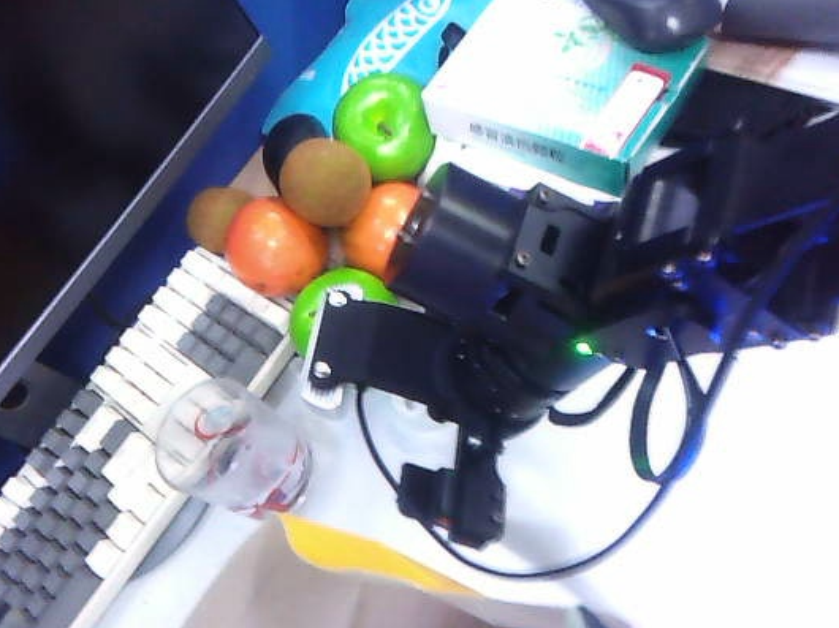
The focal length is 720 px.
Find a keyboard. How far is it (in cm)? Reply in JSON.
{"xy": [53, 548], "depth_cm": 54.4}
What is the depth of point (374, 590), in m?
0.250
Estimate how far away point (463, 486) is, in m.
0.359
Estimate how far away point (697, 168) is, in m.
0.243
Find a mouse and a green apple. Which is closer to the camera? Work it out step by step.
Mouse: at (660, 8), depth ≈ 42.7 cm
Green apple: at (380, 119), depth ≈ 52.8 cm
Compare the depths: 42.7 < 52.8
Closer to the camera: mouse
